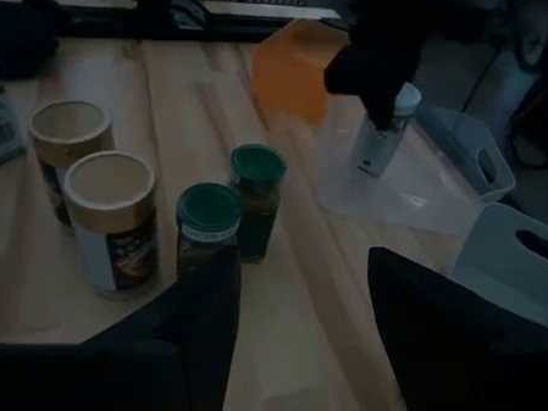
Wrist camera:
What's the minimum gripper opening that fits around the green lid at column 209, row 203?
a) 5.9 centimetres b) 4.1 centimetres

b)

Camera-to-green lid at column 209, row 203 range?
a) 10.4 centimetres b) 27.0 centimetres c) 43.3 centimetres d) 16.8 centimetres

b)

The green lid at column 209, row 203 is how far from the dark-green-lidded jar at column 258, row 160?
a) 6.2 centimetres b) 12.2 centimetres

a)

